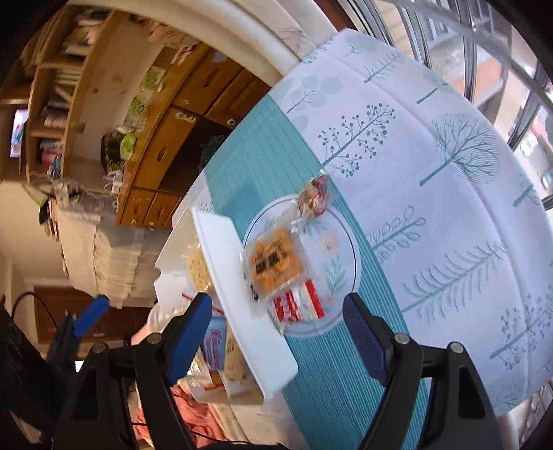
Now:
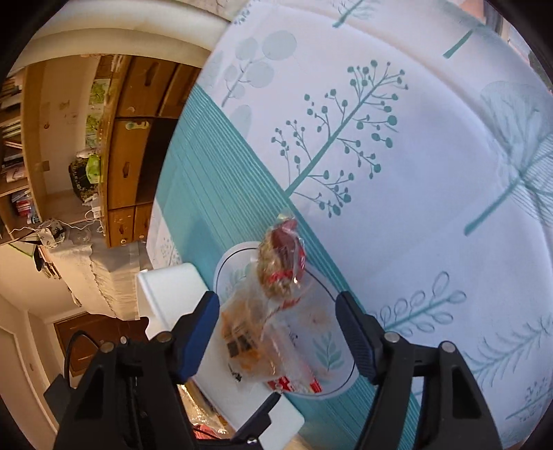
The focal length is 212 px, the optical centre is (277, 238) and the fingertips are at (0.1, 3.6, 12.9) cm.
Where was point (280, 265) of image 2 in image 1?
[318, 192]
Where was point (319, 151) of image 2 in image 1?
[345, 144]
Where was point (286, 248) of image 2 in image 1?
[321, 186]
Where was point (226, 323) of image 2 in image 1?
[259, 249]
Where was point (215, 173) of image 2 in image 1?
[272, 152]
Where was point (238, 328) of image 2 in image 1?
[270, 247]
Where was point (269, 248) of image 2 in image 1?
[311, 185]
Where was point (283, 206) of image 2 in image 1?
[319, 171]
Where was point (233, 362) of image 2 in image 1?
[256, 281]
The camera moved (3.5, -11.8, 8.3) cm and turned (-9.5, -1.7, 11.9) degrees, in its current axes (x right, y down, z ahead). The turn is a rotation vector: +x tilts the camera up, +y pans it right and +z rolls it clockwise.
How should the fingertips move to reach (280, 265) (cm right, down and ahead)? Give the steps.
Match in image 1: (318, 192)
Lens distortion: small
Corrected for the turn = (318, 192) rotated by (9.5, 1.7, -11.9) degrees = (312, 144)
Shift in y = 144 - 265 = -121 px
Pixels from centre = 144 - 238 = -94 px
Depth = (focal length · move down - pixels from centre · move ahead) / shift = (212 · (-11.8) - (-94) · 8.3) / (-121) = (-2501.6 - (-780.2)) / (-121) = -1721.4 / (-121) = 14.2 cm
Right of the camera = (x - centre x) · depth / focal length = (280 - 277) · 14.2 / 212 = 0.2 cm
Down from the camera = (y - centre y) · depth / focal length = (265 - 238) · 14.2 / 212 = 1.8 cm
Offset = (right, down, depth) - fingertips = (0.2, 1.8, 14.2) - (0.1, 3.6, 12.9) = (0.1, -1.8, 1.3) cm
Between the fingers? no
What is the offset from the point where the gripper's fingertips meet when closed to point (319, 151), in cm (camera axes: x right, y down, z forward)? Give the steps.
Match in image 1: (345, 144)
Lens distortion: too large to triangulate
Depth by eye ≈ 13.7 cm
Right of the camera ≈ 3.0 cm
Down from the camera ≈ -6.1 cm
Offset = (right, down, depth) - fingertips = (3.0, -6.1, 13.7) - (0.1, 3.6, 12.9) = (2.9, -9.7, 0.8) cm
Between the fingers? no
